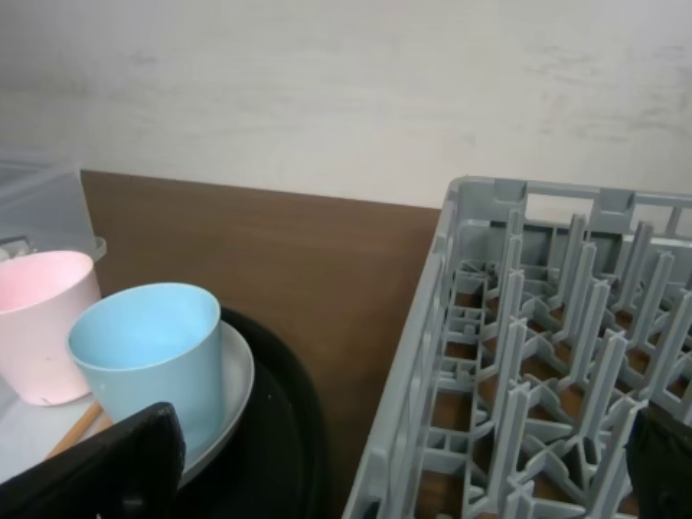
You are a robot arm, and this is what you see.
- How far left/right must the TCP travel to sit in line with the pink cup at (10, 296)? (in cm) A rough figure will do.
- Left 26 centimetres
- How much space is there between your fingertips and the blue cup at (144, 336)? (in cm) A rough figure will do.
- 25 centimetres
- How far away along the pointing direction is the pink cup at (10, 296) from the gripper fingertips? (in cm) A rough figure will do.
- 20 centimetres
